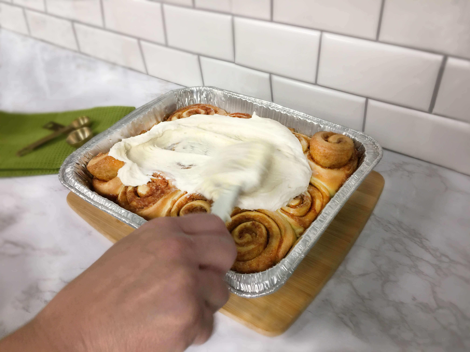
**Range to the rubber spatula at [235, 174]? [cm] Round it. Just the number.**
42

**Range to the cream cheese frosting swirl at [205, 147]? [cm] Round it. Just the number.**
49

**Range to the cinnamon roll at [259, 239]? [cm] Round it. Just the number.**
41

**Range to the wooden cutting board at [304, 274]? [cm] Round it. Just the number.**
40

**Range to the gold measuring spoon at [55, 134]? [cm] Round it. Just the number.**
58

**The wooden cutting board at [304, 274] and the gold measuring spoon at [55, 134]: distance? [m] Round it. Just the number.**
0.37

